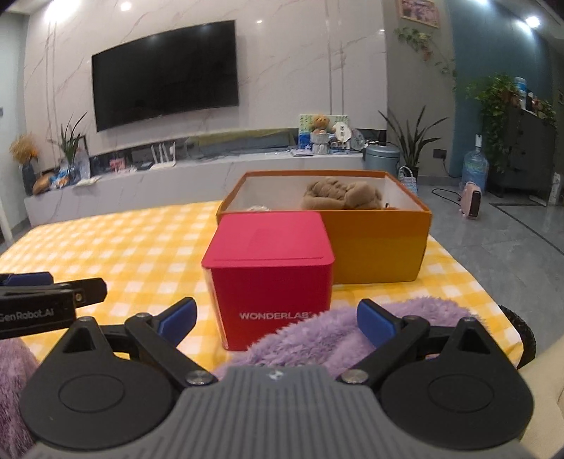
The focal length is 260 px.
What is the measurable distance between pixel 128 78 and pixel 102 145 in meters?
0.632

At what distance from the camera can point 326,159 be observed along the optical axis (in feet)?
5.673

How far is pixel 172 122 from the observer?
5.785 feet

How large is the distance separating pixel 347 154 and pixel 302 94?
1.825 ft

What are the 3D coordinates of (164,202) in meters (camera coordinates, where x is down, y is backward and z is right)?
(-0.258, -1.799, -0.838)

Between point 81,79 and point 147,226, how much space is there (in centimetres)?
208.5

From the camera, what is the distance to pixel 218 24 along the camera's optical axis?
1.361 m

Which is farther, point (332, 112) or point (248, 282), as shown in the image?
point (332, 112)

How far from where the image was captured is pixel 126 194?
1.738 m

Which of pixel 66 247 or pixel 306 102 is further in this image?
pixel 306 102

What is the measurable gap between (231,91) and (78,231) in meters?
1.474

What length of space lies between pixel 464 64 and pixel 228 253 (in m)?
2.651

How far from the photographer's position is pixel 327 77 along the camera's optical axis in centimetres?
168.0

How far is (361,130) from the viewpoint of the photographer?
1881 millimetres

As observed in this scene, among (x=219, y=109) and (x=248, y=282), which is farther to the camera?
(x=219, y=109)

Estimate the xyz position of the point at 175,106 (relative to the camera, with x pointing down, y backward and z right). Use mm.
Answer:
(-945, -1629, -744)

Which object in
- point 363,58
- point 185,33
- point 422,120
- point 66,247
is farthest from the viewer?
point 422,120

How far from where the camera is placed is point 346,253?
0.342 m

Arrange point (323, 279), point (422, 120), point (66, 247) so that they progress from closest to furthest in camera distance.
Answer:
point (323, 279)
point (66, 247)
point (422, 120)

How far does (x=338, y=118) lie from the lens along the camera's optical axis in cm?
181.8

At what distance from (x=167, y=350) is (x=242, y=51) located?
2035mm

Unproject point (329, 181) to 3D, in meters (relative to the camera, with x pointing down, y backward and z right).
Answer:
(-0.086, -0.391, 0.077)

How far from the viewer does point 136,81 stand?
149.2 cm
